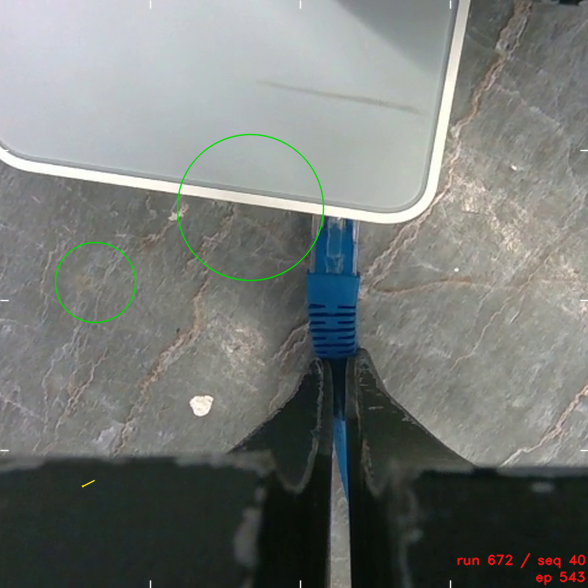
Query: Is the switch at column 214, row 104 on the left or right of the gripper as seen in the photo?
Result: left
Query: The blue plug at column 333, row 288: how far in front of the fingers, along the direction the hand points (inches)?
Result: 0.2 inches
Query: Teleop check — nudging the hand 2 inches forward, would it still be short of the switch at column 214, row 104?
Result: nope
